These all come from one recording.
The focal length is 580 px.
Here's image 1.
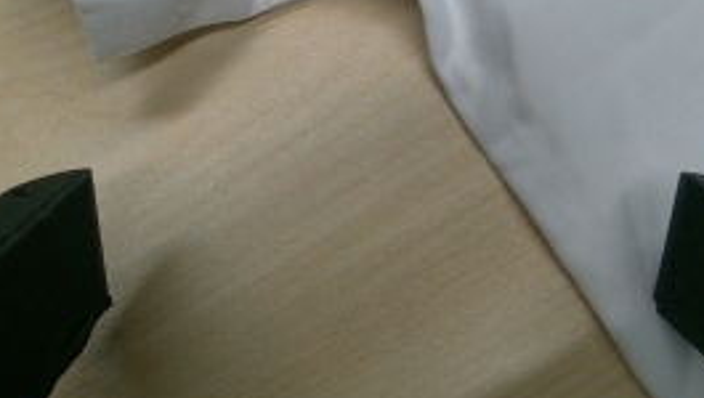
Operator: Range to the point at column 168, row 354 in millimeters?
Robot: about 100 mm
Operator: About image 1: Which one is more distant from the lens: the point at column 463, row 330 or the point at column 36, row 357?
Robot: the point at column 463, row 330
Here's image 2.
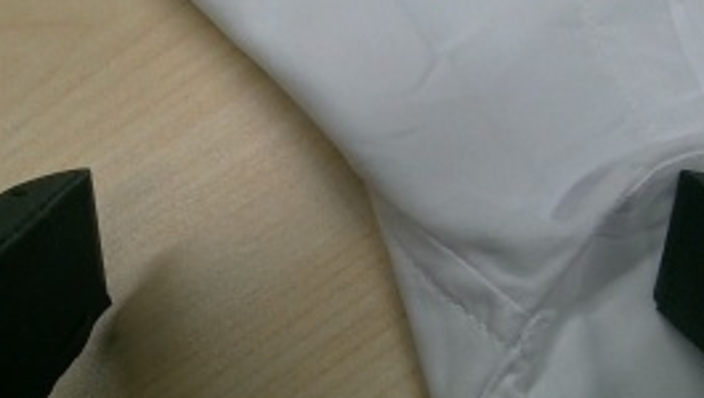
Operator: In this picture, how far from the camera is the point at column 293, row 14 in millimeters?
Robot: about 103 mm
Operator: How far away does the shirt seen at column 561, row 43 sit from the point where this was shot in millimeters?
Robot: about 104 mm
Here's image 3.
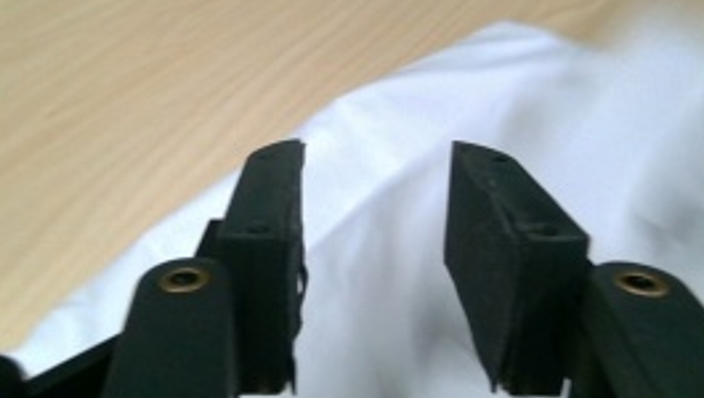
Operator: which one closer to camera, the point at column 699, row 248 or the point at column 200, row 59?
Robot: the point at column 699, row 248
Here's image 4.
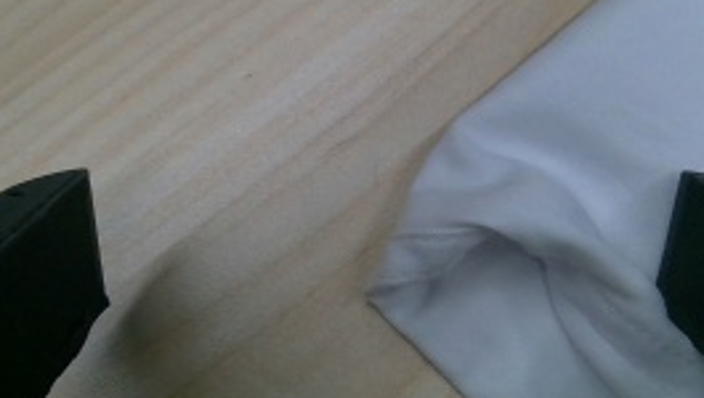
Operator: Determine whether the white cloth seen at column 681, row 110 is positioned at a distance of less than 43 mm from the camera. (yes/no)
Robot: no
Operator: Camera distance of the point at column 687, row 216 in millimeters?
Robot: about 86 mm
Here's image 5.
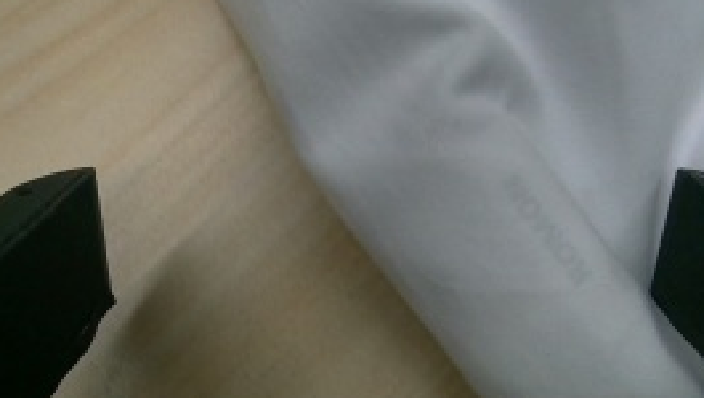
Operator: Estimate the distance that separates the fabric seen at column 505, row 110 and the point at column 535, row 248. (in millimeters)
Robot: about 23 mm
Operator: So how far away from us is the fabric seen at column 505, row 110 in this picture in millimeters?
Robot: about 94 mm
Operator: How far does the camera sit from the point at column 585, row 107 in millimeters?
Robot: about 97 mm
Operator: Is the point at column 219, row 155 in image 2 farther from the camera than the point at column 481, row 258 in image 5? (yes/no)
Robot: yes
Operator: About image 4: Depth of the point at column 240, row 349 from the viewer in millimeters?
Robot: about 99 mm
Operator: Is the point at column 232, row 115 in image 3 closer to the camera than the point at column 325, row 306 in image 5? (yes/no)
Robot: no
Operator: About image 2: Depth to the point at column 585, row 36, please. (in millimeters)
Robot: about 104 mm
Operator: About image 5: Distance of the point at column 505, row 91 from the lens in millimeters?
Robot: about 95 mm
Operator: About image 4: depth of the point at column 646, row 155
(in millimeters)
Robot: about 98 mm
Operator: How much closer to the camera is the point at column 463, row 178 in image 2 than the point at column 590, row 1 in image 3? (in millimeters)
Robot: 318 mm
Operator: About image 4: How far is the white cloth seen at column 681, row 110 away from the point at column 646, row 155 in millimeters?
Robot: about 11 mm
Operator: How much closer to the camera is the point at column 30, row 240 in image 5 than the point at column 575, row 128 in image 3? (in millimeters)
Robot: 265 mm
